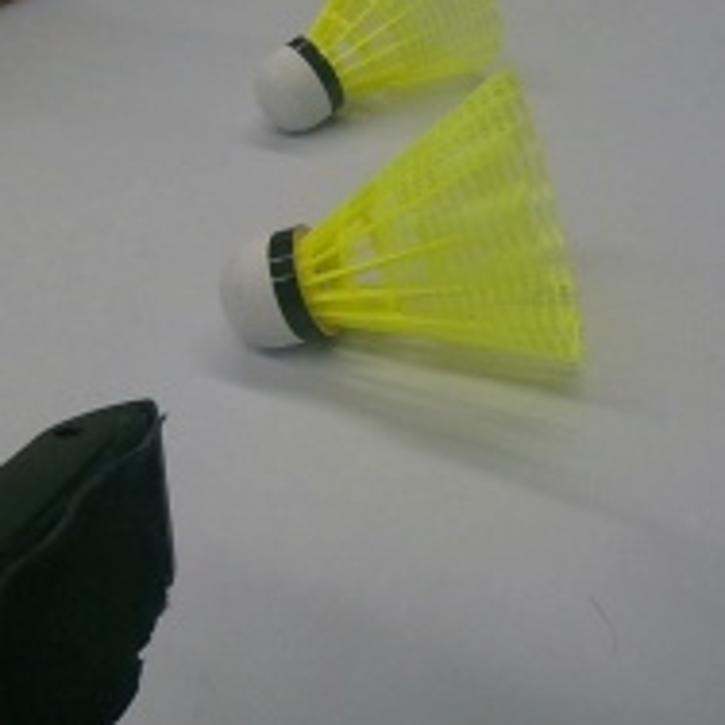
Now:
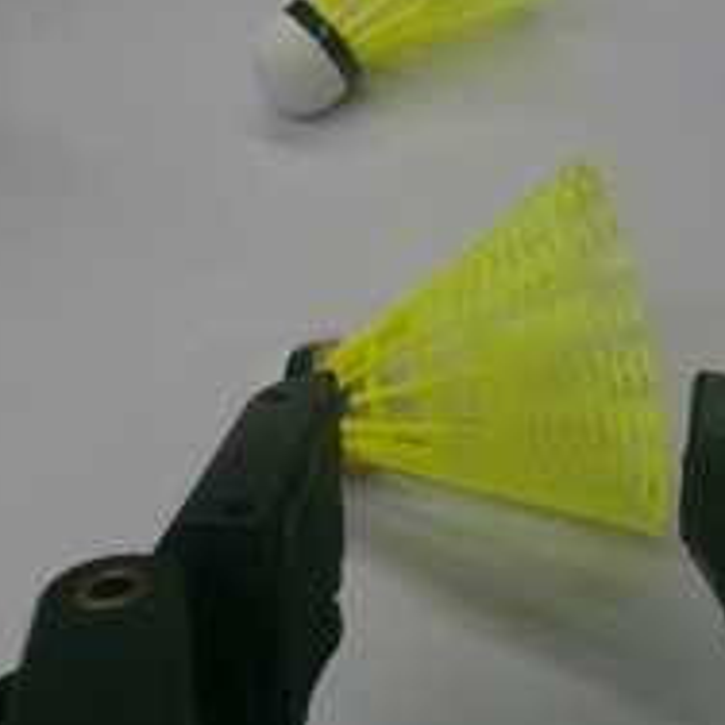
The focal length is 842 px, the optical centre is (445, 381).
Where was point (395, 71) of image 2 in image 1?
[373, 110]
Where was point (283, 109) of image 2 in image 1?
[277, 125]
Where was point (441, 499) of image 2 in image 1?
[394, 368]
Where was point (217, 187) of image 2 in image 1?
[217, 175]
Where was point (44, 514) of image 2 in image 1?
[40, 380]
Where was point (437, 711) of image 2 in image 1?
[382, 505]
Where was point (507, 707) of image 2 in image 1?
[443, 502]
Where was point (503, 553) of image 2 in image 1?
[445, 402]
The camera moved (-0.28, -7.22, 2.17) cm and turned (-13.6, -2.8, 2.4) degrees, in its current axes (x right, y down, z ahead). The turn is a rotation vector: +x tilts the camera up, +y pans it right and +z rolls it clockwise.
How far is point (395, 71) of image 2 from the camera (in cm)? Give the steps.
Match in image 1: (373, 110)
Lens distortion: small
With the camera's turn undone = (373, 110) rotated by (13.6, 2.8, -2.4) degrees = (392, -129)
Shift in y = -129 - 71 = -200 px
Pixels from centre = -129 - 381 = -510 px
Depth = (focal length * move down - pixels from centre * move ahead) / shift = (842 * (-7.22) - (-510) * 2.17) / (-200) = (-6079.24 - (-1106.7)) / (-200) = -4972.54 / (-200) = 24.9 cm
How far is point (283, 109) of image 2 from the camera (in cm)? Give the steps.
Match in image 1: (277, 125)
Lens distortion: small
With the camera's turn undone = (277, 125) rotated by (13.6, 2.8, -2.4) degrees = (288, -104)
Shift in y = -104 - 109 = -213 px
Pixels from centre = -104 - 381 = -485 px
Depth = (focal length * move down - pixels from centre * move ahead) / shift = (842 * (-7.22) - (-485) * 2.17) / (-213) = (-6079.24 - (-1052.45)) / (-213) = -5026.79 / (-213) = 23.6 cm
